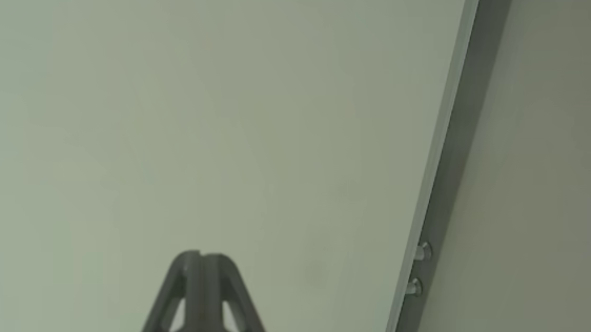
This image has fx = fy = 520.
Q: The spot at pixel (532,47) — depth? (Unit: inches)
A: Maybe 31 in.
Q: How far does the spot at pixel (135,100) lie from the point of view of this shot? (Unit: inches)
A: It's roughly 29 in from the lens.
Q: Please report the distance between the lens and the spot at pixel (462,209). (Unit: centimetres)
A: I'd estimate 94 cm.
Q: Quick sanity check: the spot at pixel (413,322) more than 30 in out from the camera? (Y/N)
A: Y
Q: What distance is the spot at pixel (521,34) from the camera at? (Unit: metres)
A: About 0.80 m.
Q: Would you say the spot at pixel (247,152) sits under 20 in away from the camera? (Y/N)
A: N
